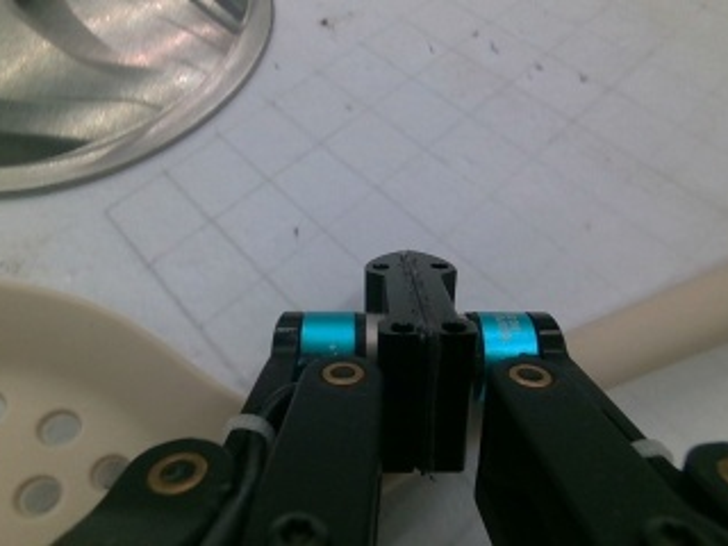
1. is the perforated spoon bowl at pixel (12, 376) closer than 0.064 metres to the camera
no
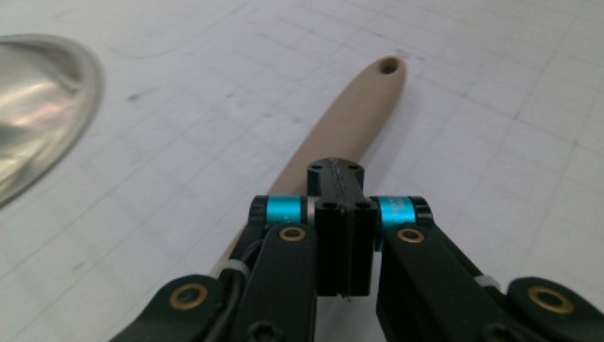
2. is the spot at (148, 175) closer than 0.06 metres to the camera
no
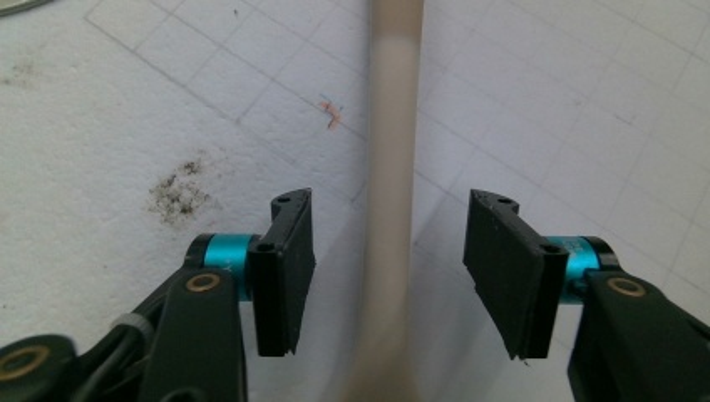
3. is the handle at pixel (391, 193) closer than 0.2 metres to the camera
yes
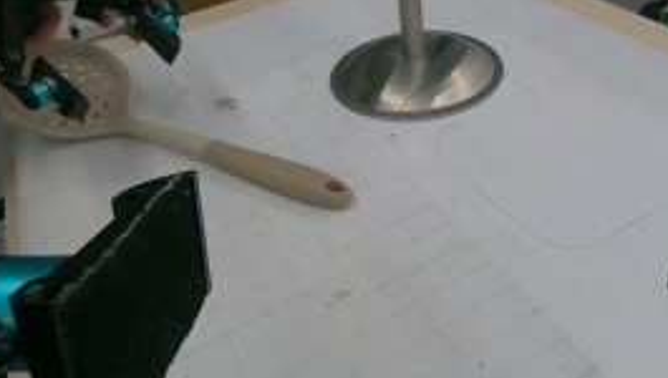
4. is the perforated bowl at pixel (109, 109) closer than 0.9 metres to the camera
yes
